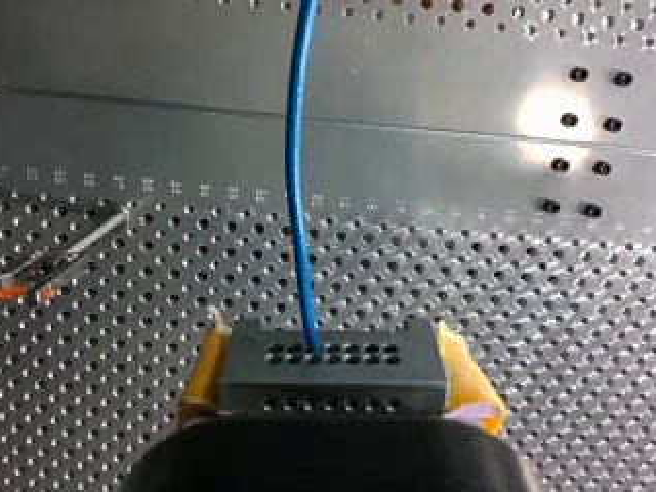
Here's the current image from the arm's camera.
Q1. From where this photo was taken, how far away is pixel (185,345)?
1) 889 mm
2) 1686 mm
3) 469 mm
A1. 3)

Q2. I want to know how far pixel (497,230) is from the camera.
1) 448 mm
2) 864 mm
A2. 1)

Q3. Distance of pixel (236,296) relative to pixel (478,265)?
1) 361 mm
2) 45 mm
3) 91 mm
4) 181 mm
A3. 4)

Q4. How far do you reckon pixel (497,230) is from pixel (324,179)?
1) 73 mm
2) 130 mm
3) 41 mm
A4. 2)

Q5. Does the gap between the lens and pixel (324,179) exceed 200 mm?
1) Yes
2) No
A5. 1)

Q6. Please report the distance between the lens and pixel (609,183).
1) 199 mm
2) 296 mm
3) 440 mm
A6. 3)

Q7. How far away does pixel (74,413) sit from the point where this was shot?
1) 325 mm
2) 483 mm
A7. 2)

